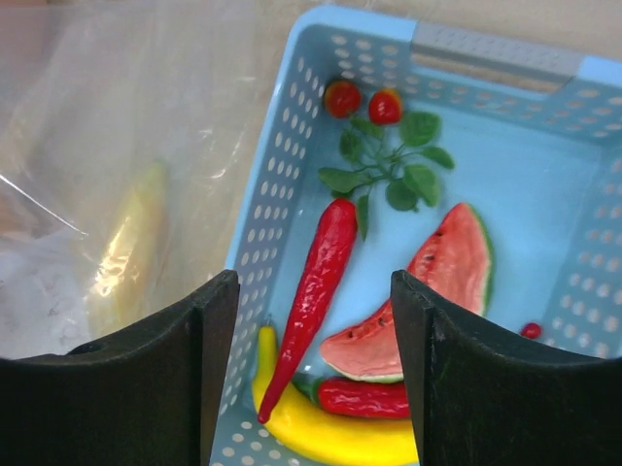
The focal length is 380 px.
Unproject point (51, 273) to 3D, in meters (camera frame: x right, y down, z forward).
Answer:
(-0.245, 0.032, 0.347)

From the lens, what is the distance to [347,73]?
0.840 ft

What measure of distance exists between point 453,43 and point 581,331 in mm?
174

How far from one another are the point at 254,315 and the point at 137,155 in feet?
0.562

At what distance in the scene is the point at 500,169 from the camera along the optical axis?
262 millimetres

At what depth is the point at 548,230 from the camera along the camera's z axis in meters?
0.258

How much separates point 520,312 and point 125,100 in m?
0.353

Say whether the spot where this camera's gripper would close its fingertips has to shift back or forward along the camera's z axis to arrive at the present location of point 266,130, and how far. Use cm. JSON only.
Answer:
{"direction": "forward", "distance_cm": 6.1}

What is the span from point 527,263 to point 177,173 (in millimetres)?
276

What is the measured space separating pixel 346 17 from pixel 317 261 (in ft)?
0.489

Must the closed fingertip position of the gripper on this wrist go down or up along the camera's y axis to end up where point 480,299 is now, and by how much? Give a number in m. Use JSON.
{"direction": "down", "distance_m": 0.022}

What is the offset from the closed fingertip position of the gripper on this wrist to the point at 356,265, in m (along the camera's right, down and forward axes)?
(0.030, 0.005, 0.136)

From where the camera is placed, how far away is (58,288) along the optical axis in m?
0.346

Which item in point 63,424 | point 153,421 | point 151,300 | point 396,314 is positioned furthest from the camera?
point 151,300

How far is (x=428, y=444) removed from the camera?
0.338ft

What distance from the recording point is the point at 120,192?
0.328 m

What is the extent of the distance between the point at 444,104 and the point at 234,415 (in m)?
0.274

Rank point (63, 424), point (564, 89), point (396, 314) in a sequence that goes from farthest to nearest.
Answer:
point (564, 89) > point (396, 314) > point (63, 424)

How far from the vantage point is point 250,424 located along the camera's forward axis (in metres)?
0.290

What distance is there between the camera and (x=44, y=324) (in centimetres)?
35.1

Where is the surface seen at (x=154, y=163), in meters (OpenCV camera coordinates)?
(-0.138, -0.063, 0.319)

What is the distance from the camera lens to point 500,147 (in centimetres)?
26.2

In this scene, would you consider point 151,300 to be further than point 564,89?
Yes

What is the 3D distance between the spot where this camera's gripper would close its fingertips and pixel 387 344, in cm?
13.1

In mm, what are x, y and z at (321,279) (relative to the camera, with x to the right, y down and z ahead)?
(3, 29, 267)

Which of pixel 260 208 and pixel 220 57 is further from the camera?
pixel 220 57

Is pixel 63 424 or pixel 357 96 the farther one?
pixel 357 96
